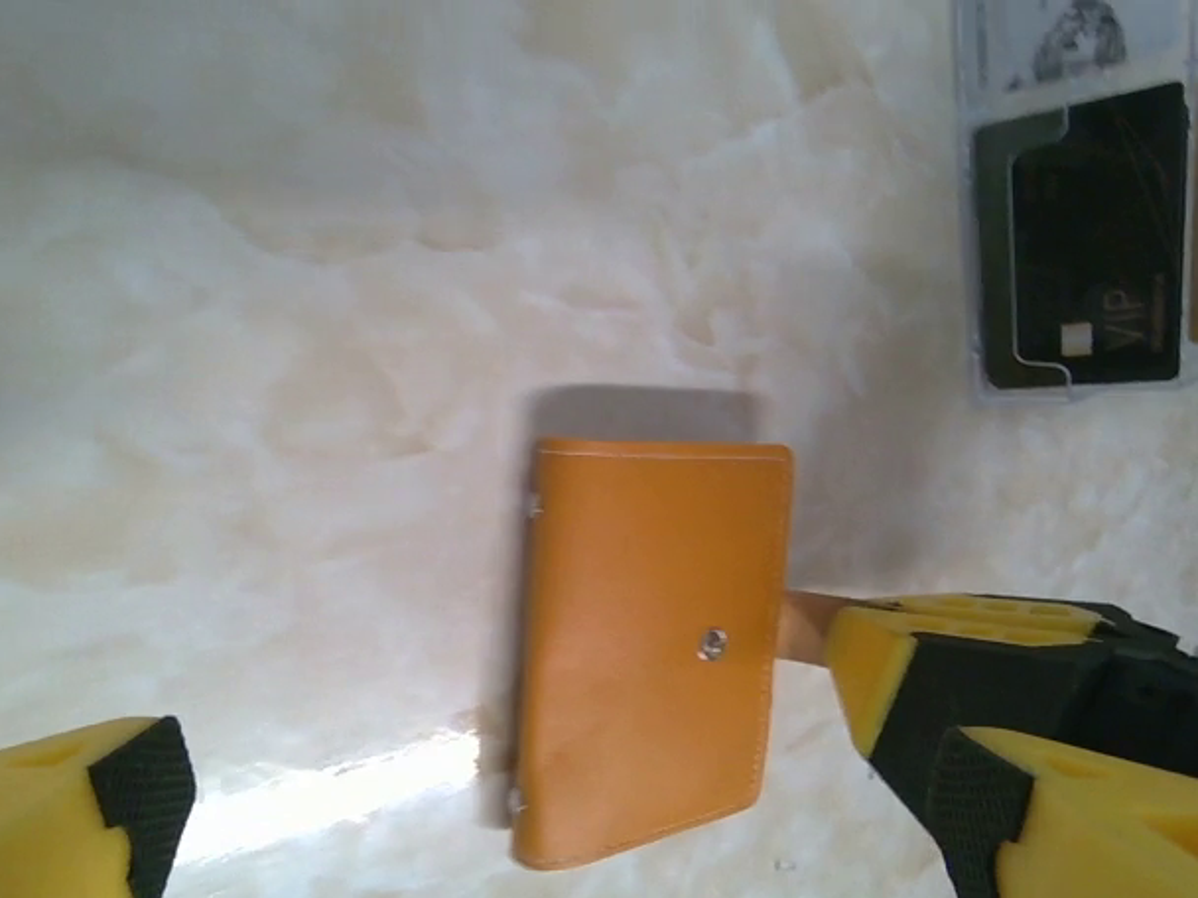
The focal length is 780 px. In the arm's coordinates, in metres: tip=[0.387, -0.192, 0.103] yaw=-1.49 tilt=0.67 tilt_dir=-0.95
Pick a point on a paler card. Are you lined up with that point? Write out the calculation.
Paler card: at (1070, 40)
Spot straight below the gripper: (333, 594)
Offset right in the picture ≈ 0.218 m
Offset up in the picture ≈ 0.149 m
Picture right, in the arm's axes = (cos(yaw), sin(yaw)) = (cos(-1.49), sin(-1.49)) = (0.081, -0.997)
Picture up, in the arm's axes = (-sin(yaw), cos(yaw)) = (0.997, 0.081)
Move = offset right × picture right + offset up × picture up = 0.218 × (0.081, -0.997) + 0.149 × (0.997, 0.081) = (0.166, -0.205) m
Goal = tip + move = (0.387, -0.192) + (0.166, -0.205) = (0.553, -0.397) m
Length of the move = √(0.166² + (-0.205)²) = 0.264 m
Lined up (within 0.02 m)? 0.264 ≥ 0.02, so no
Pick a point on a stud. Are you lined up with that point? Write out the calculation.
Stud: at (714, 641)
Spot straight below the gripper: (333, 594)
Offset right in the picture ≈ 0.094 m
Offset up in the picture ≈ -0.023 m
Picture right, in the arm's axes = (cos(yaw), sin(yaw)) = (cos(-1.49), sin(-1.49)) = (0.081, -0.997)
Picture up, in the arm's axes = (-sin(yaw), cos(yaw)) = (0.997, 0.081)
Move = offset right × picture right + offset up × picture up = 0.094 × (0.081, -0.997) + (-0.023) × (0.997, 0.081) = (-0.015, -0.096) m
Goal = tip + move = (0.387, -0.192) + (-0.015, -0.096) = (0.372, -0.288) m
Length of the move = √((-0.015)² + (-0.096)²) = 0.097 m
Lined up (within 0.02 m)? 0.097 ≥ 0.02, so no
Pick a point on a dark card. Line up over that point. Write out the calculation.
Dark card: at (1084, 247)
Spot straight below the gripper: (333, 594)
Offset right in the picture ≈ 0.233 m
Offset up in the picture ≈ 0.089 m
Picture right, in the arm's axes = (cos(yaw), sin(yaw)) = (cos(-1.49), sin(-1.49)) = (0.081, -0.997)
Picture up, in the arm's axes = (-sin(yaw), cos(yaw)) = (0.997, 0.081)
Move = offset right × picture right + offset up × picture up = 0.233 × (0.081, -0.997) + 0.089 × (0.997, 0.081) = (0.108, -0.225) m
Goal = tip + move = (0.387, -0.192) + (0.108, -0.225) = (0.495, -0.417) m
Length of the move = √(0.108² + (-0.225)²) = 0.250 m
Lined up to begin with (within 0.02 m)? 0.250 ≥ 0.02, so no
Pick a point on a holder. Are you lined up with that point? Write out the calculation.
Holder: at (657, 650)
Spot straight below the gripper: (333, 594)
Offset right in the picture ≈ 0.076 m
Offset up in the picture ≈ -0.021 m
Picture right, in the arm's axes = (cos(yaw), sin(yaw)) = (cos(-1.49), sin(-1.49)) = (0.081, -0.997)
Picture up, in the arm's axes = (-sin(yaw), cos(yaw)) = (0.997, 0.081)
Move = offset right × picture right + offset up × picture up = 0.076 × (0.081, -0.997) + (-0.021) × (0.997, 0.081) = (-0.015, -0.077) m
Goal = tip + move = (0.387, -0.192) + (-0.015, -0.077) = (0.372, -0.269) m
Length of the move = √((-0.015)² + (-0.077)²) = 0.078 m
Lined up (within 0.02 m)? 0.078 ≥ 0.02, so no
